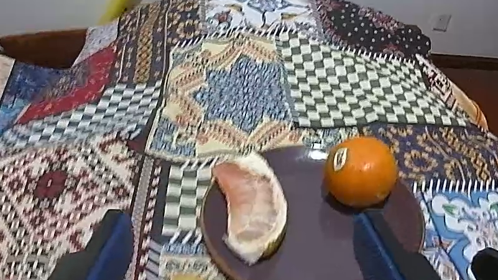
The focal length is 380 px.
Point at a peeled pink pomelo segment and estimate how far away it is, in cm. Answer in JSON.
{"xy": [252, 191], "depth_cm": 32.7}
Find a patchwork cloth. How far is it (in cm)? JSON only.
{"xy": [336, 88], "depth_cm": 51.7}
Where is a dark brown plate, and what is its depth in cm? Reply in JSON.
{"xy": [311, 270], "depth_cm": 28.2}
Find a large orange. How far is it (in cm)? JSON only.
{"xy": [360, 172], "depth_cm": 31.9}
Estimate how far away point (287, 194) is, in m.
0.351
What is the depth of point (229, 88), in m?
0.502
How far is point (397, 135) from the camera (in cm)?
43.9
